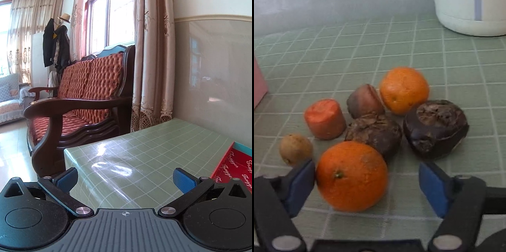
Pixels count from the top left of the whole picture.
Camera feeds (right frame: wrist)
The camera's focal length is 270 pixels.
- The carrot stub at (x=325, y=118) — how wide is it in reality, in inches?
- 1.2 inches
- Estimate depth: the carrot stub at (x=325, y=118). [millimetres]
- 214 millimetres
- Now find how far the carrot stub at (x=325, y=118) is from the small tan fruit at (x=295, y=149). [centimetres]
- 3.7 centimetres
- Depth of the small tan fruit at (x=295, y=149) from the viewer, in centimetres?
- 18.8 centimetres
